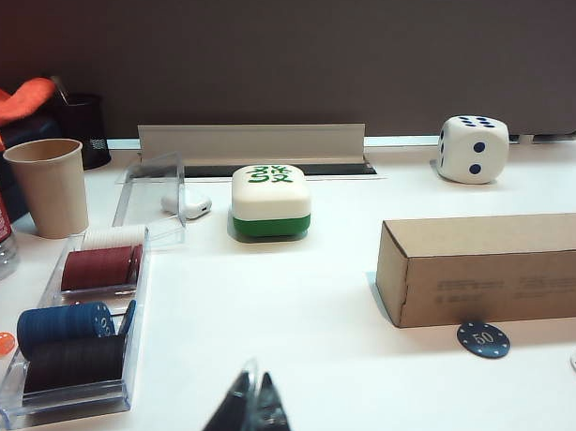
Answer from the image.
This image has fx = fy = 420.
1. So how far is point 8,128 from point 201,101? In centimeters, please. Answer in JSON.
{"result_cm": 27.7}
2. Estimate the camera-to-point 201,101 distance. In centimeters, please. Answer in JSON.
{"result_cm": 69.9}
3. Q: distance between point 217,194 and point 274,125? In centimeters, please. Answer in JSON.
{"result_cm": 17.7}
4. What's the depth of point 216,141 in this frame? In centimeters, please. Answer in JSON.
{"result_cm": 69.1}
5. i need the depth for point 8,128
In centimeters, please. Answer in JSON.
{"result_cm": 51.6}
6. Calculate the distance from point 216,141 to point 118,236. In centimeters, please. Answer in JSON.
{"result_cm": 32.5}
